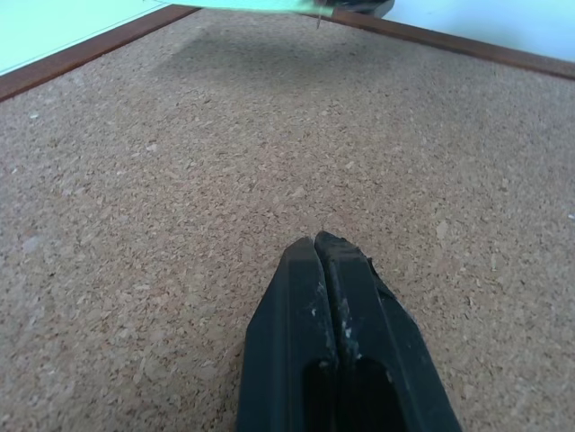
What's the depth to the spot at pixel (108,192)?
Answer:
roughly 12.0 cm
Which one's nearer, the spot at pixel (433,58) or the board at (314,171)?
Answer:
the board at (314,171)
How far apart are the spot at pixel (433,58) and the board at (314,171) in real space, point to point?
Answer:
roughly 12.0 cm
Farther one, the spot at pixel (531,56) or the spot at pixel (401,188)?
Answer:
the spot at pixel (531,56)
